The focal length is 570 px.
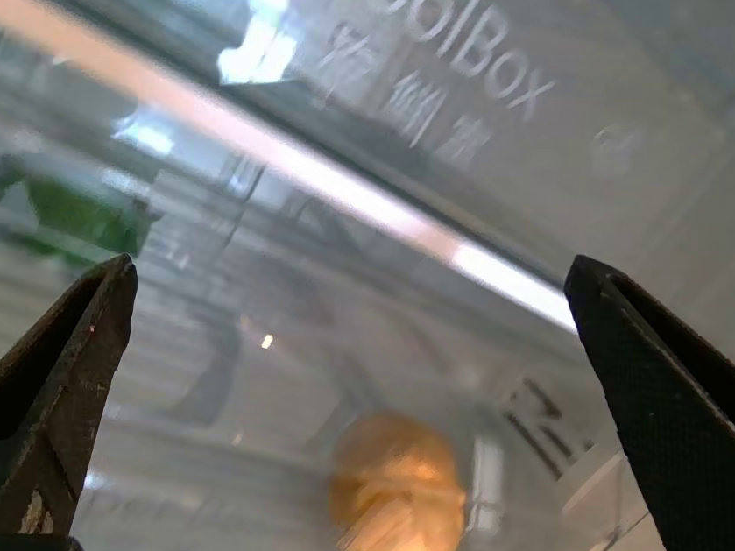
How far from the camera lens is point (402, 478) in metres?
0.265

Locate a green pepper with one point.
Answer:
[69,212]

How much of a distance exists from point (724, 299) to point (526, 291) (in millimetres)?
99

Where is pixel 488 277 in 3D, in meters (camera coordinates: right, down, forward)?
(0.038, 0.001, 0.190)

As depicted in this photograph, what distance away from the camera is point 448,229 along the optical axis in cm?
17.4

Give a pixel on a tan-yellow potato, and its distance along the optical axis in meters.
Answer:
[398,497], 0.263 meters

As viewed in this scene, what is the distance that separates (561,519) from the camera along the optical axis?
0.301 meters

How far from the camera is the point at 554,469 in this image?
299 millimetres

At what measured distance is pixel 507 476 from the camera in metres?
0.301

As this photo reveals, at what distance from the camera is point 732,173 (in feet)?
0.680

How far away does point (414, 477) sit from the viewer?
0.880 ft

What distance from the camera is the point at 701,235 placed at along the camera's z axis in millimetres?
219

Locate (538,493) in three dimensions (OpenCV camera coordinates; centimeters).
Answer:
(8.7, 11.3, 30.2)
